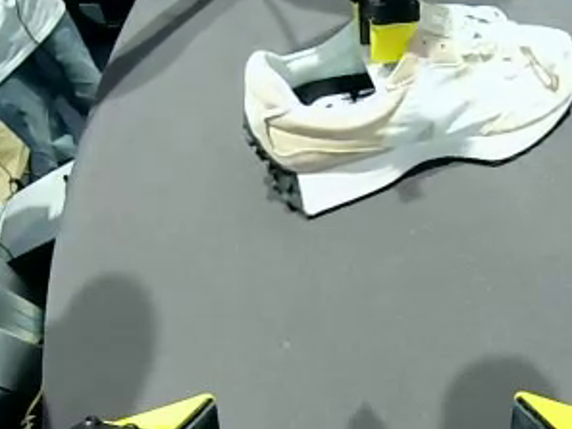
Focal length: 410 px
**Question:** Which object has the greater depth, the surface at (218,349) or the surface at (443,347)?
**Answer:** The surface at (218,349).

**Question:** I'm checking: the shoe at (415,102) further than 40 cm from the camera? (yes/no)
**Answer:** No.

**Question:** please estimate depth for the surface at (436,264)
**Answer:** 26.4 cm.

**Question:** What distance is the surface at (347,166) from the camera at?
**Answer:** 28.9 cm.

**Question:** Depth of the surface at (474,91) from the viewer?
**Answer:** 25.6 cm.

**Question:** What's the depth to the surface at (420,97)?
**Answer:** 25.0 cm.

